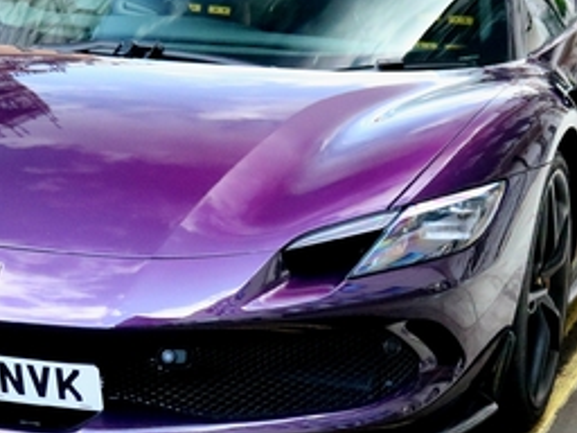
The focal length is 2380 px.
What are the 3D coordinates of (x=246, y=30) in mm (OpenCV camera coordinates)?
(-107, -476, 6090)

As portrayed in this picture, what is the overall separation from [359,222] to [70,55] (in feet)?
3.86

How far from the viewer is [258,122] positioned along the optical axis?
543cm

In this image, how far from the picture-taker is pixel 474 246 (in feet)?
17.2

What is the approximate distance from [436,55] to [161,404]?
1433mm

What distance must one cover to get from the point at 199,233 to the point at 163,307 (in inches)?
8.6

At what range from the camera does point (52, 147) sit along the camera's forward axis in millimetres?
5331

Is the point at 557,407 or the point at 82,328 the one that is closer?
the point at 82,328

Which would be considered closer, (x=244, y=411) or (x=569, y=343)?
(x=244, y=411)

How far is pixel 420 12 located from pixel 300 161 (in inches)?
40.6

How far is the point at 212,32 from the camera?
6095mm

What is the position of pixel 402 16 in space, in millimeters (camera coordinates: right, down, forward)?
(294, -514, 6137)

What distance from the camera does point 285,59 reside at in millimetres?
5968

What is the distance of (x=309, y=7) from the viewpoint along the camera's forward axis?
6.15 m

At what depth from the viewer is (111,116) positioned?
548cm

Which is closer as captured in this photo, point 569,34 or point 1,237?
point 1,237

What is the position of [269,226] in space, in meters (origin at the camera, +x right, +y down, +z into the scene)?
(-0.04, 0.02, 5.06)

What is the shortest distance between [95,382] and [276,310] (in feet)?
1.33

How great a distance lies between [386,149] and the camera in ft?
17.5

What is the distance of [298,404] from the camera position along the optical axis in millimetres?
5056

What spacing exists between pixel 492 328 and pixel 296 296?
1.90 ft
